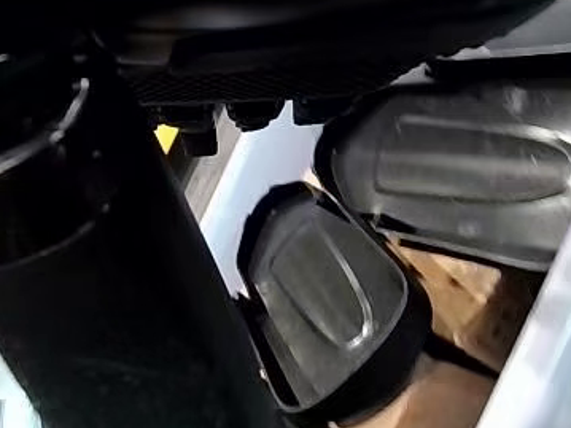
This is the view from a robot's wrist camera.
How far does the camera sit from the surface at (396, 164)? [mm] 424 millimeters.
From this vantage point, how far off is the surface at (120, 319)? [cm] 5.7 centimeters.
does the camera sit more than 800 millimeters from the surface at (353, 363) No.
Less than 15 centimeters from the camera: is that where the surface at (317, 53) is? Yes.
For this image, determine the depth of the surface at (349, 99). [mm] 98 millimeters.
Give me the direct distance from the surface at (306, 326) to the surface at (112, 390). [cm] 34.0 centimeters.
